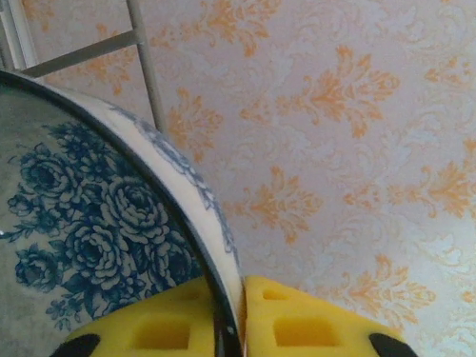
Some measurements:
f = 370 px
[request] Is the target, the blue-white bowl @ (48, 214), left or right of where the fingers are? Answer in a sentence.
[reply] To bring the tool in line with the blue-white bowl @ (48, 214), nudge it left.
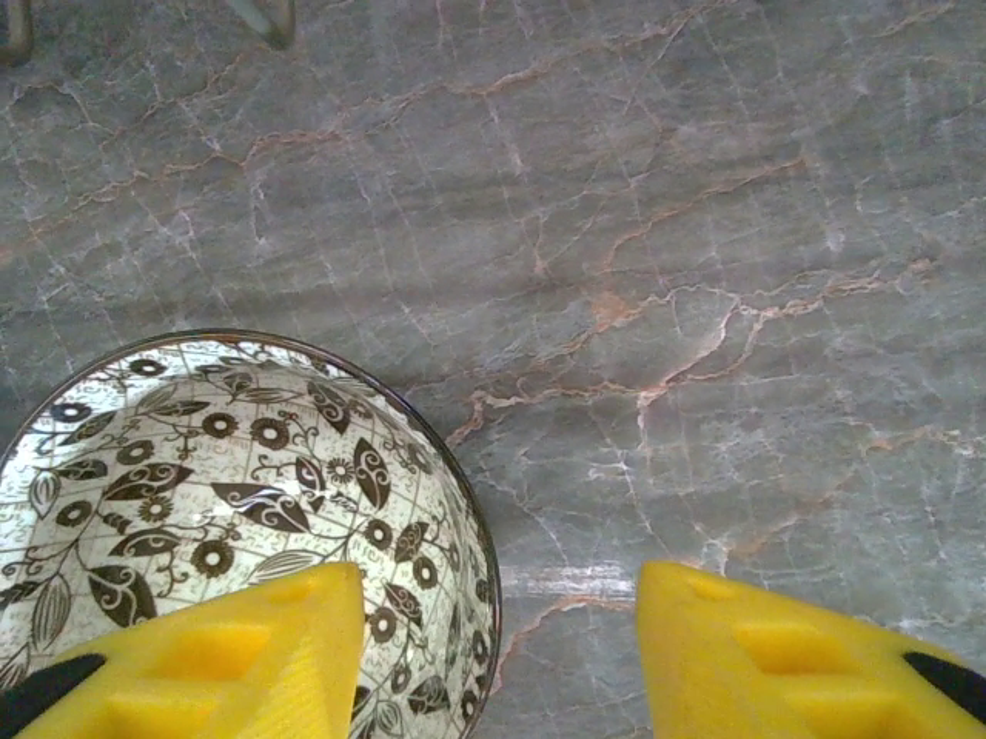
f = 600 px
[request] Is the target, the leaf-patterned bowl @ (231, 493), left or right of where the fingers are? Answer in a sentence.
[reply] To bring the tool in line with the leaf-patterned bowl @ (231, 493), nudge it left.
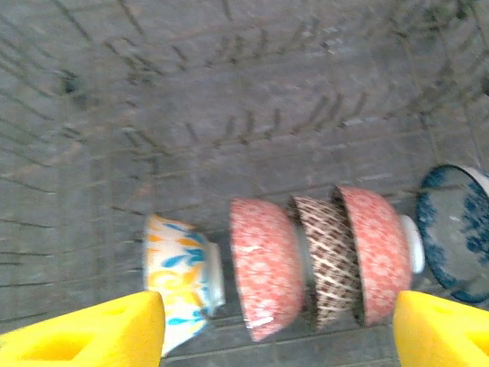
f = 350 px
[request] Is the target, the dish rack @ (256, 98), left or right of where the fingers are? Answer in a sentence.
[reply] To bring the tool in line with the dish rack @ (256, 98), nudge it left.
